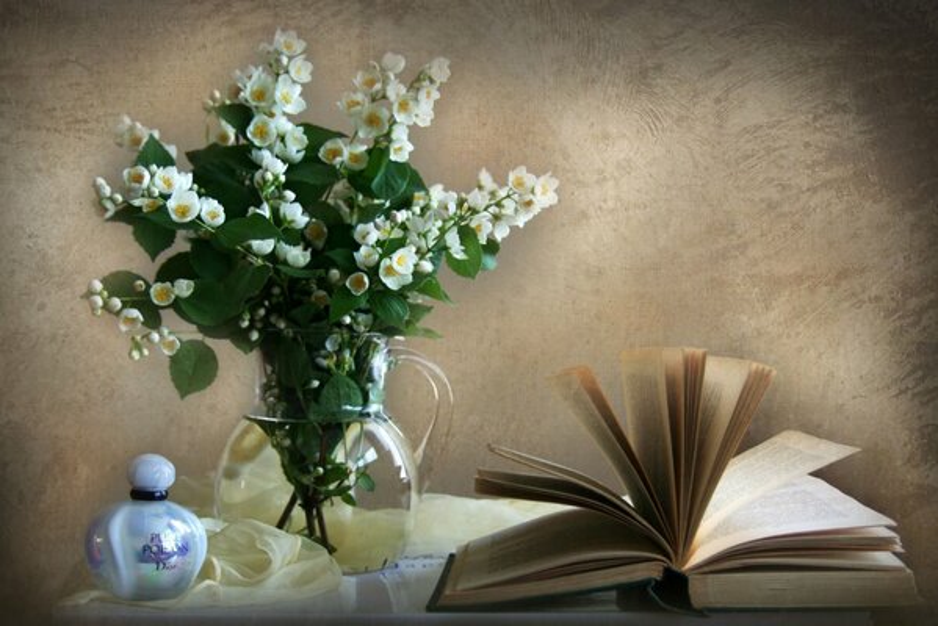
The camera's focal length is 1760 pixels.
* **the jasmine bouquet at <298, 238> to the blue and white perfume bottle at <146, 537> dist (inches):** 8.3
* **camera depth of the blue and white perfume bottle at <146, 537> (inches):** 40.6
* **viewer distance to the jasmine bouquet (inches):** 43.5
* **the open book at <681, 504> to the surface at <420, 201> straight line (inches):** 10.2
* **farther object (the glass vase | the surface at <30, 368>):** surface at <30, 368>
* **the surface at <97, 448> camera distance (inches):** 59.9
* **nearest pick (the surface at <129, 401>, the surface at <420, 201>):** surface at <420, 201>
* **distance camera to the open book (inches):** 41.5
